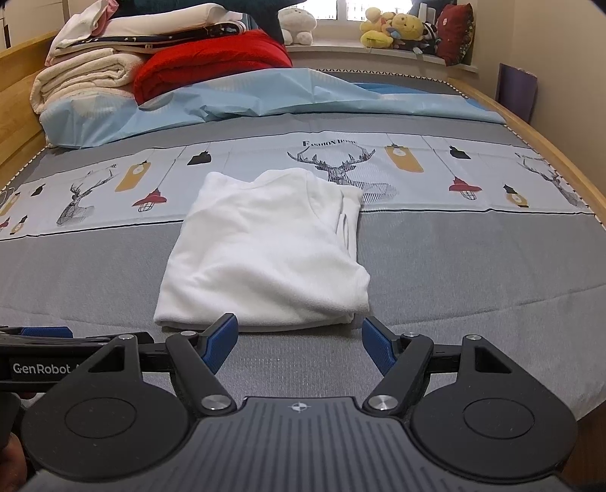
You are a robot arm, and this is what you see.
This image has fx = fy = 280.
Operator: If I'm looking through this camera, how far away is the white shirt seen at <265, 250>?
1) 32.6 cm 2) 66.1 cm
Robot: 1
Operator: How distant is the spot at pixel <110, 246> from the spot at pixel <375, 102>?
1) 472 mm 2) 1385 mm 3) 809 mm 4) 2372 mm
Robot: 3
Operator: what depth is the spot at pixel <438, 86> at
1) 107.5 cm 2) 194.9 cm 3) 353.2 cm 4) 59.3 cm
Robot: 1
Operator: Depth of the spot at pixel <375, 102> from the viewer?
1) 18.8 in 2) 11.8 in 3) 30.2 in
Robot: 3
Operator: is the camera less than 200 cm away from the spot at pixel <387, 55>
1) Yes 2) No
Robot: 1
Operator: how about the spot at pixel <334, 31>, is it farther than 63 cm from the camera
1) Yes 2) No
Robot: 1
